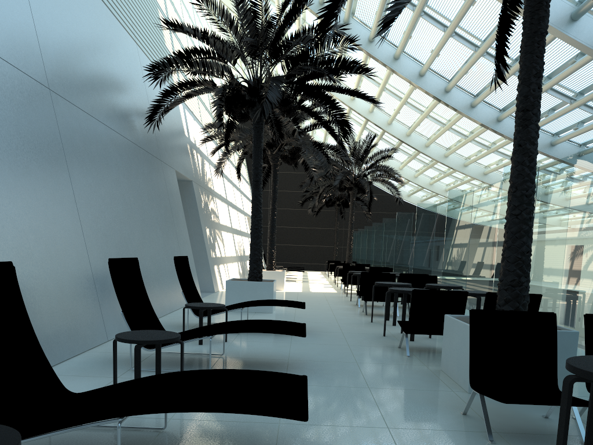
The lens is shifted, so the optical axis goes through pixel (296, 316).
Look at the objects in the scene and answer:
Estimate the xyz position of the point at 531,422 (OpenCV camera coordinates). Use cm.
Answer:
(189, 85, 406)

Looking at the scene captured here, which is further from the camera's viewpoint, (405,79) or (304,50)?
(405,79)

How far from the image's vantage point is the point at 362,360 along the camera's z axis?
6214mm

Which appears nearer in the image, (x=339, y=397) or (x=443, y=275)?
(x=339, y=397)

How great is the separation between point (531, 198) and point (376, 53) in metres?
13.0

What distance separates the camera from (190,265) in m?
12.4

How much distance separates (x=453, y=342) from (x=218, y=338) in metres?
3.44

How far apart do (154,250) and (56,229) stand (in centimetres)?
373

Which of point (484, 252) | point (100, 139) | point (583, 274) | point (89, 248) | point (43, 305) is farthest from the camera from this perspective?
point (484, 252)

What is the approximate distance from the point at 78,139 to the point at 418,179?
2397cm

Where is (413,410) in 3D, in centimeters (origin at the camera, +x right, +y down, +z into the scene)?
(99, 79, 426)

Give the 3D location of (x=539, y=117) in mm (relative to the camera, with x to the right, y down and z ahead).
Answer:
(2433, -1988, 5056)

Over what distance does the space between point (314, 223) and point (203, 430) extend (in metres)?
32.4

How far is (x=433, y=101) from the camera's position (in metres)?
17.5

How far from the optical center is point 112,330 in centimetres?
699

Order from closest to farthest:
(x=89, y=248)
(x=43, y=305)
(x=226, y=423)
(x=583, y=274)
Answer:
1. (x=226, y=423)
2. (x=43, y=305)
3. (x=583, y=274)
4. (x=89, y=248)

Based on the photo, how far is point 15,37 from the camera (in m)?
5.74

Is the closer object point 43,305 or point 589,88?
point 43,305

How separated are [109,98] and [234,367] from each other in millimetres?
5828

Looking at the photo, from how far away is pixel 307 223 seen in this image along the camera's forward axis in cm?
3513

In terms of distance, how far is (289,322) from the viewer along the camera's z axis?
6.00m

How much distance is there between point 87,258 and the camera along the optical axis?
21.7 ft

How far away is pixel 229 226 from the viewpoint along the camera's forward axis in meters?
20.6
